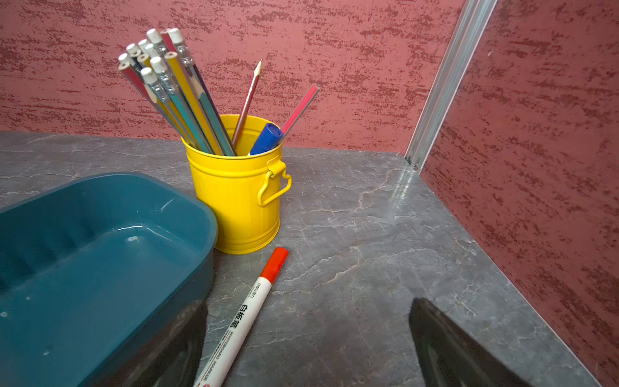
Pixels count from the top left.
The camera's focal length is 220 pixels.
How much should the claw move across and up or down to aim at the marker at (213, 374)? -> 6.4 cm to the left, 8.5 cm down
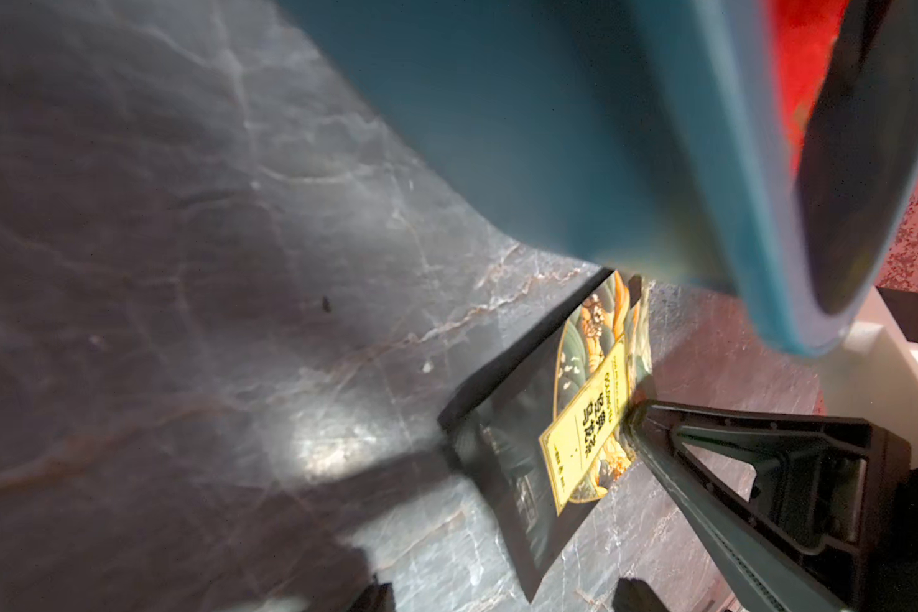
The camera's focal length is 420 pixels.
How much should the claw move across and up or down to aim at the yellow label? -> 2.4 cm to the right, 0.8 cm up
